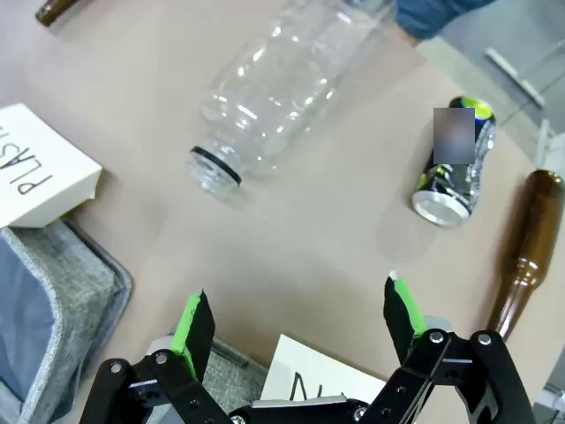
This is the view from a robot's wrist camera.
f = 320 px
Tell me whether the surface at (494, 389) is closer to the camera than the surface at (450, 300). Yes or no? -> Yes.
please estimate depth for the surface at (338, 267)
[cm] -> 25.8 cm.
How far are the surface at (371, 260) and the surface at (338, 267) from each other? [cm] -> 2.9 cm.
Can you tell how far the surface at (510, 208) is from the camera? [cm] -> 28.7 cm.
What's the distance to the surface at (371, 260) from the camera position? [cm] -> 26.2 cm.
